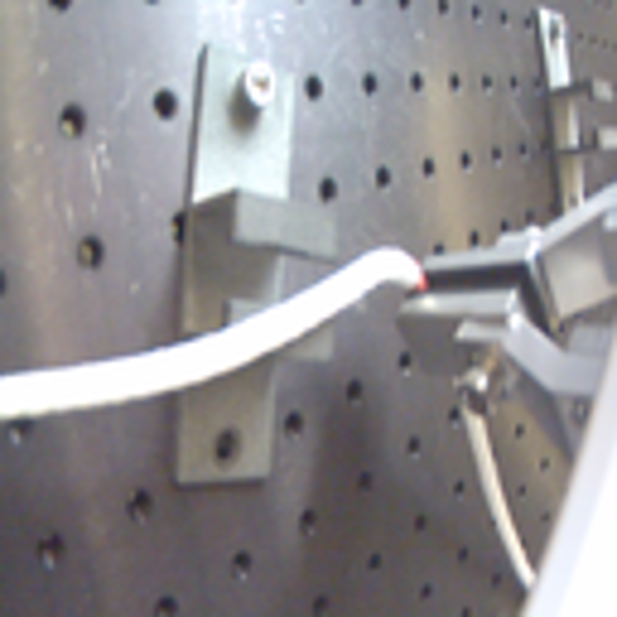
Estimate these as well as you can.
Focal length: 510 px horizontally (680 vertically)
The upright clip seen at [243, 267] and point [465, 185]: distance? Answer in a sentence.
Going straight from the upright clip seen at [243, 267] to point [465, 185] covers 0.11m.
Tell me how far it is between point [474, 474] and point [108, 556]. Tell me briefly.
From point [474, 474] to point [108, 556] it is 0.15m.
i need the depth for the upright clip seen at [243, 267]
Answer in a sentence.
The z-distance from the camera to the upright clip seen at [243, 267] is 0.13m.
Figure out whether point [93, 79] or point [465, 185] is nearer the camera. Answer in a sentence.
Between point [465, 185] and point [93, 79], the one closer to the camera is point [93, 79].
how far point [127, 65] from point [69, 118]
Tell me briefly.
The distance from point [127, 65] to point [69, 118] is 0.02m.
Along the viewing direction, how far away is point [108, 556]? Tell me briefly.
Looking through the camera, point [108, 556] is about 0.12m away.
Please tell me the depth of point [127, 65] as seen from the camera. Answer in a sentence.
Seen from the camera, point [127, 65] lies at a depth of 0.12m.
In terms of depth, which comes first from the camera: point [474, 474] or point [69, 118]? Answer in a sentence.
Out of point [474, 474] and point [69, 118], closest to the camera is point [69, 118].
